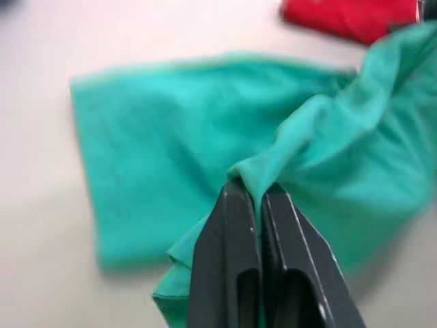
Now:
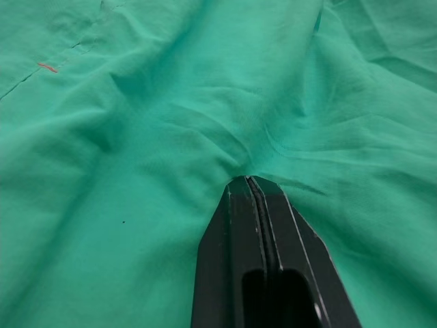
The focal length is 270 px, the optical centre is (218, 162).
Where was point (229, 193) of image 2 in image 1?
on the gripper
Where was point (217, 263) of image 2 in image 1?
on the gripper
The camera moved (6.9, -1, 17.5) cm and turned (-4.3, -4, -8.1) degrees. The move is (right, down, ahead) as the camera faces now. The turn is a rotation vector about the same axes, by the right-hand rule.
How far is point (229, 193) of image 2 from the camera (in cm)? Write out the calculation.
In image 1: it moves with the camera, so can't triangulate
Depth ≈ 7.6 cm
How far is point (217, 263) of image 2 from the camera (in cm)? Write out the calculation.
In image 1: it moves with the camera, so can't triangulate
Depth ≈ 6.0 cm
